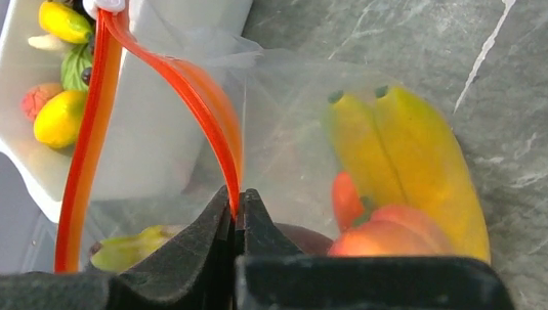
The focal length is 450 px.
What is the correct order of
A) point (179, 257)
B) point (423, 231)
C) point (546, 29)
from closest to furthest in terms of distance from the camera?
point (179, 257) → point (423, 231) → point (546, 29)

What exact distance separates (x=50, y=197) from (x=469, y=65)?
369 mm

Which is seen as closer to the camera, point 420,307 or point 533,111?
point 420,307

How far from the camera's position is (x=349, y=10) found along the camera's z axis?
15.32 inches

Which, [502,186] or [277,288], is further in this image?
[502,186]

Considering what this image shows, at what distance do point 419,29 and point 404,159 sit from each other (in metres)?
0.14

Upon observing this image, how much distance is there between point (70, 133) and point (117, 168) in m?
0.13

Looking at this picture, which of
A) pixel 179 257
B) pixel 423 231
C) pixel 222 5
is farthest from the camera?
pixel 222 5

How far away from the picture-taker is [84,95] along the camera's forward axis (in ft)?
1.62

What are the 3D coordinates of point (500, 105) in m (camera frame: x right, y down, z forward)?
(0.152, -0.033, 0.304)

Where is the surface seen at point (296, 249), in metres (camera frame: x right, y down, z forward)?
(0.005, 0.020, 0.095)

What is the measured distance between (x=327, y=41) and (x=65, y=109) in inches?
11.80

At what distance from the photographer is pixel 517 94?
29.8cm

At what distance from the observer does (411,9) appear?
0.35 metres

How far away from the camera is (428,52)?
1.116 feet

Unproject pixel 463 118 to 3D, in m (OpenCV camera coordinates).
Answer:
(0.134, -0.026, 0.318)

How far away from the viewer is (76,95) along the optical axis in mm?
490

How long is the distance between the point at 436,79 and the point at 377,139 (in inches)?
4.37

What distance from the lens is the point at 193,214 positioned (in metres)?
0.49

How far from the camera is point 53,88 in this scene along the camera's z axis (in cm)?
56.2

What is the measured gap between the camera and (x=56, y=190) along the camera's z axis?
418mm

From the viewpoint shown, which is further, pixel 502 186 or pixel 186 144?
pixel 186 144

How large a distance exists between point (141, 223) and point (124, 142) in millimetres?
176
